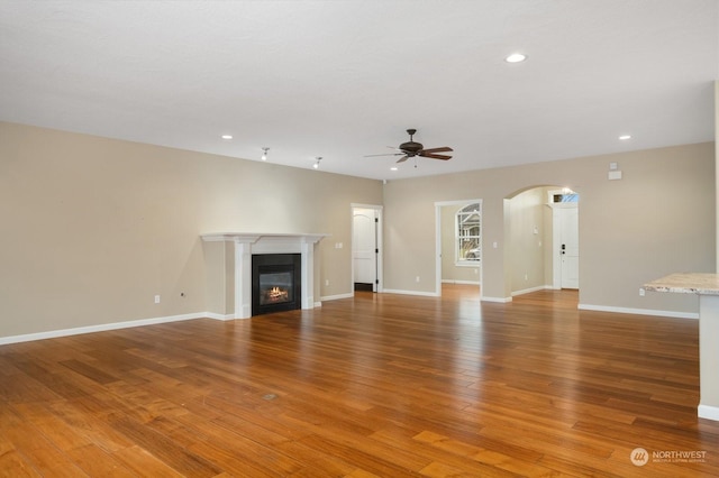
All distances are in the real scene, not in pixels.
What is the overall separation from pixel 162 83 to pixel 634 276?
7418 mm

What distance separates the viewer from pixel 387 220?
1080 centimetres

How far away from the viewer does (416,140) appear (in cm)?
658

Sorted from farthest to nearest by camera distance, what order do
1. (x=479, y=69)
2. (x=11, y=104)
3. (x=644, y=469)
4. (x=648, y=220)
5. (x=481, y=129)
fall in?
(x=648, y=220) > (x=481, y=129) > (x=11, y=104) > (x=479, y=69) > (x=644, y=469)

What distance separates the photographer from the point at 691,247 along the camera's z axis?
696 centimetres

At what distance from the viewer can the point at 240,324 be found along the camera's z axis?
6664 mm

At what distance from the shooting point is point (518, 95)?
4.62m

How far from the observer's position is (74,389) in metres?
3.71

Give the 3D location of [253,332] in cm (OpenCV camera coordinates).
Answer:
(-141, 125, 606)

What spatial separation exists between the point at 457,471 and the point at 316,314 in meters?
5.35

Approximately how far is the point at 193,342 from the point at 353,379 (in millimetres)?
2455

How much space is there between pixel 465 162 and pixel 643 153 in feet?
9.28

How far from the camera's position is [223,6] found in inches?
111

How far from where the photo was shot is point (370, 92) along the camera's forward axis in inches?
177

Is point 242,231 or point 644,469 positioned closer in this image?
point 644,469

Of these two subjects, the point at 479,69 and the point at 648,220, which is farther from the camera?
the point at 648,220

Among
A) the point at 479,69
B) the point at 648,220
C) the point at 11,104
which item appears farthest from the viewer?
the point at 648,220

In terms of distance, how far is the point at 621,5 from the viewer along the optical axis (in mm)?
2848

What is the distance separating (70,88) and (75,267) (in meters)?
2.63

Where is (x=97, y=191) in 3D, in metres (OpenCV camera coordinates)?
(-3.56, -0.65, 6.18)

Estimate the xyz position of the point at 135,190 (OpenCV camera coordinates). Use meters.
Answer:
(-3.23, -0.70, 6.57)

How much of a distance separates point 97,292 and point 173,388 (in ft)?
10.6

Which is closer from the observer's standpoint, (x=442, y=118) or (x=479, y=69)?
(x=479, y=69)
